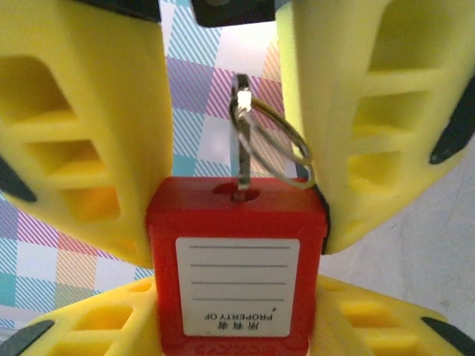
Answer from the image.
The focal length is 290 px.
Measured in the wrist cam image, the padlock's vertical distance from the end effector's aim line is thirty-one millimetres up.
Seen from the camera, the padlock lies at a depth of sixty-three millimetres.
